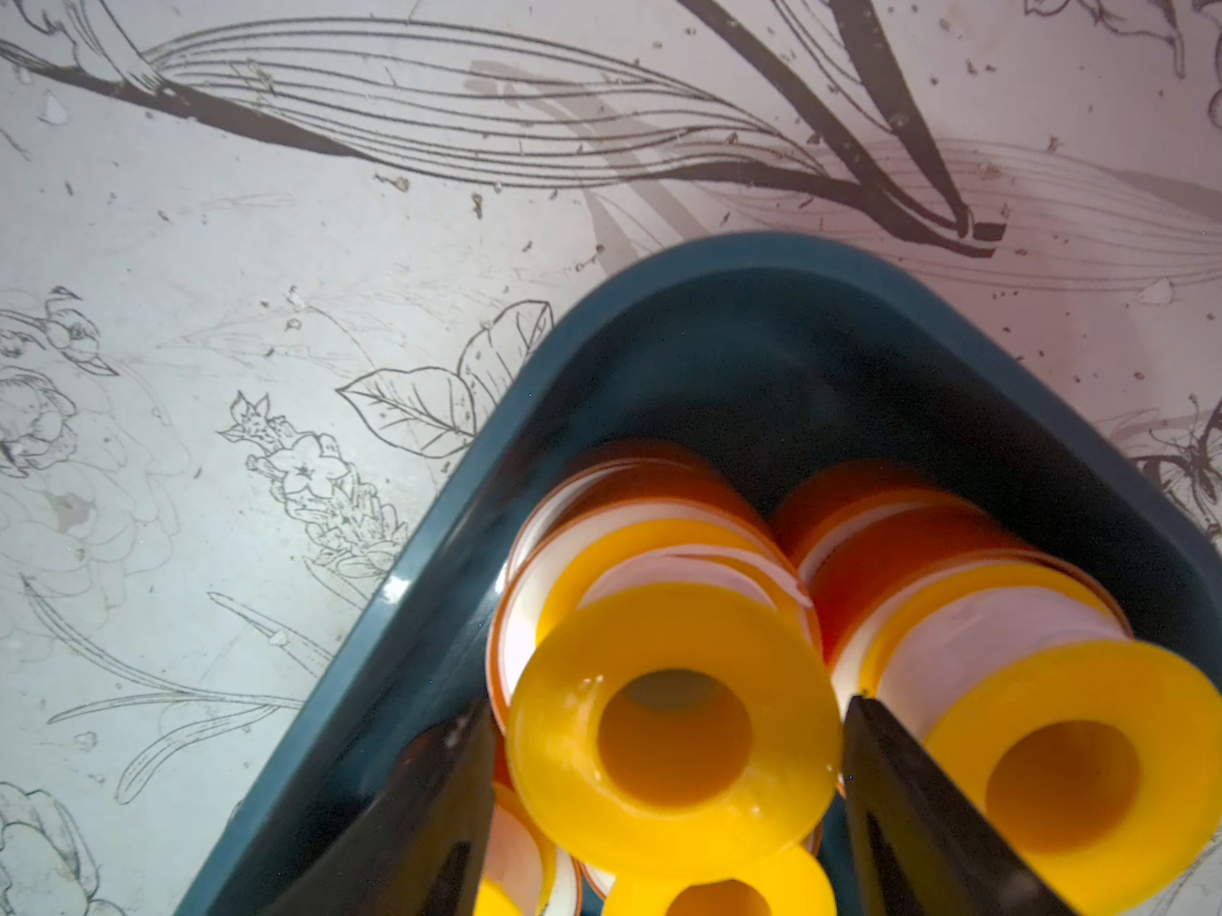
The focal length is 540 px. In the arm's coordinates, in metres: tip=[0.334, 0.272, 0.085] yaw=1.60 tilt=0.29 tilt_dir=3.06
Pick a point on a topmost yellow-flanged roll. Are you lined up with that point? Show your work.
Topmost yellow-flanged roll: at (579, 755)
Spot straight below the gripper: (672, 736)
Gap right in the image ≈ -0.015 m
Gap up in the image ≈ 0.005 m, ignoring height (the point only appears below the landing spot because of the viewpoint)
Image right, in the arm's axes = (cos(yaw), sin(yaw)) = (cos(1.60), sin(1.60)) = (-0.029, 1.000)
Image up, in the arm's axes = (-sin(yaw), cos(yaw)) = (-1.000, -0.029)
Move = gap right × image right + gap up × image up = -0.015 × (-0.029, 1.000) + 0.005 × (-1.000, -0.029) = (-0.005, -0.015) m
New position = tip + move = (0.334, 0.272) + (-0.005, -0.015) = (0.329, 0.257) m
Length of the move = √((-0.005)² + (-0.015)²) = 0.016 m
Lined up (within 0.02 m)? 0.016 < 0.02, so yes
